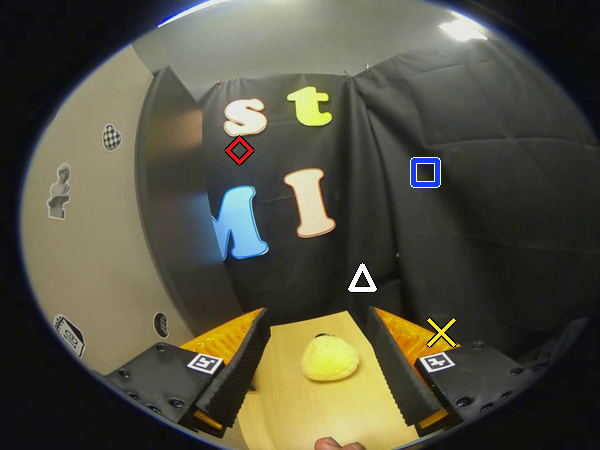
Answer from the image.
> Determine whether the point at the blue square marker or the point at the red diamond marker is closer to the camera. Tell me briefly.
Should be the point at the blue square marker.
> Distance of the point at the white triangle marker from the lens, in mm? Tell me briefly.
About 843 mm from the camera.
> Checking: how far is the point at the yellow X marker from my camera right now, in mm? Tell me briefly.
554 mm or so.
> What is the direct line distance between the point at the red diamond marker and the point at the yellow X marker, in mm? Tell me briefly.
About 1214 mm, straight-line.
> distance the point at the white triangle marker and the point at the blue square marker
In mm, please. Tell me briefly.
My estimate is 579 mm.
